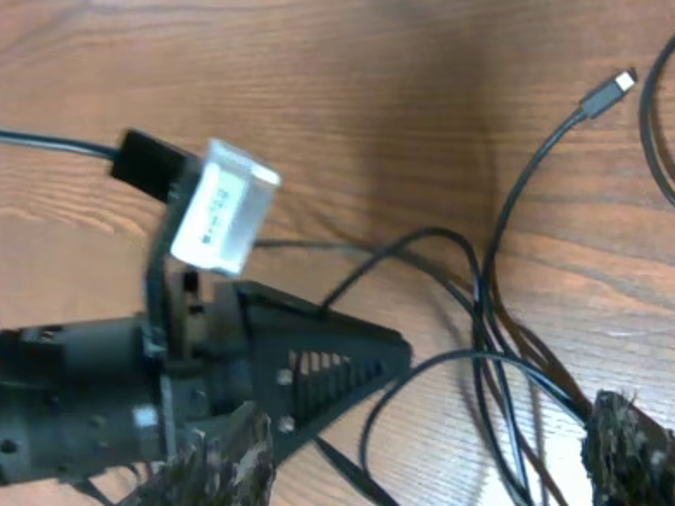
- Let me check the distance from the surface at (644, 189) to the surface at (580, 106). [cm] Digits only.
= 5.6
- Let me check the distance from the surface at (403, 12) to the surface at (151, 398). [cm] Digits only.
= 28.2
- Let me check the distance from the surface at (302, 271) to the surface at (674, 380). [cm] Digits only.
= 25.1
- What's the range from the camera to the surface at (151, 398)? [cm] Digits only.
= 20.9
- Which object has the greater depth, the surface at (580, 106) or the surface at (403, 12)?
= surface at (403, 12)
